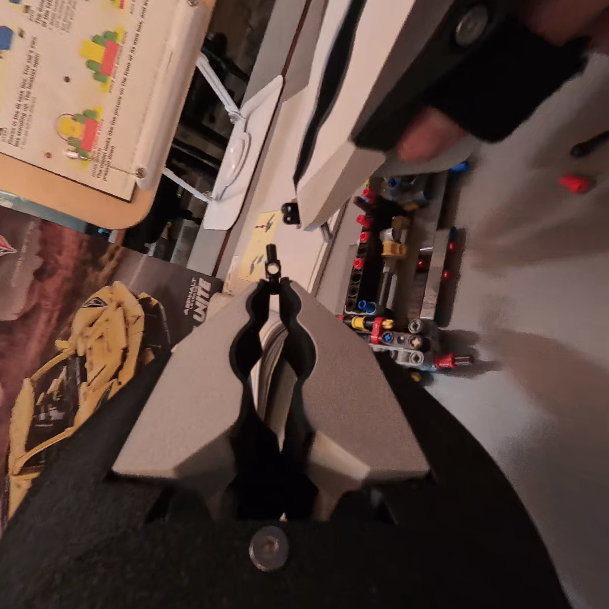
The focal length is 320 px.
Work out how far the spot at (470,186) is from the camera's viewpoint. 0.191 m
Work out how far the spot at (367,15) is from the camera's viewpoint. 0.097 m
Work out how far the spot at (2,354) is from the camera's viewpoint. 0.300 m
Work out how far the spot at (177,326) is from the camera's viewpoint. 0.402 m
